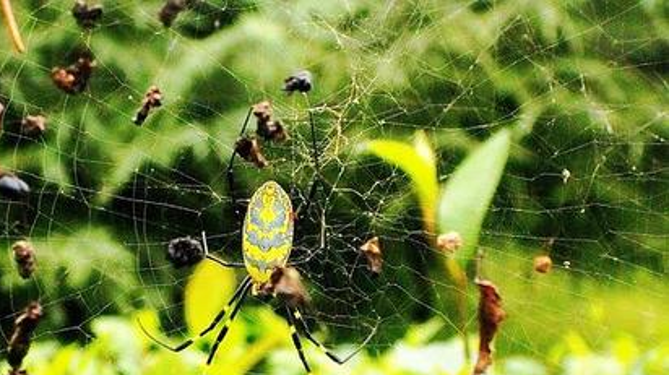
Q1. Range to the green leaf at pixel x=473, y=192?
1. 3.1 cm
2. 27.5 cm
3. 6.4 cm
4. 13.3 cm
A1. 2

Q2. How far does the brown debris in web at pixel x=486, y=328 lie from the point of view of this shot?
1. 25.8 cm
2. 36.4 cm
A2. 1

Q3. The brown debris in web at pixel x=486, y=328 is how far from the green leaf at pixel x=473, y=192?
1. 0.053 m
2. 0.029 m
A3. 2

